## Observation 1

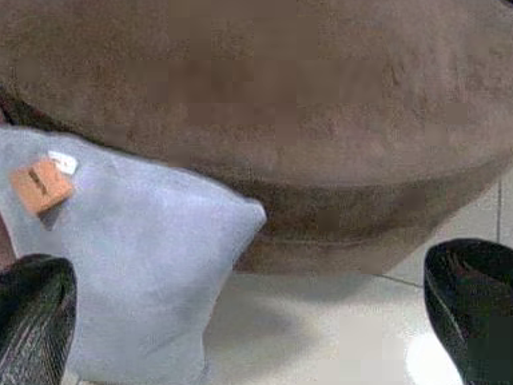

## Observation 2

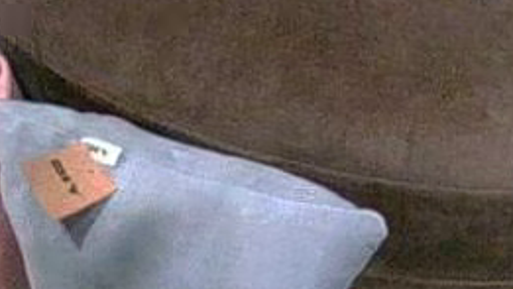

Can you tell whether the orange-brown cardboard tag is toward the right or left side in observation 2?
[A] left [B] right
[A] left
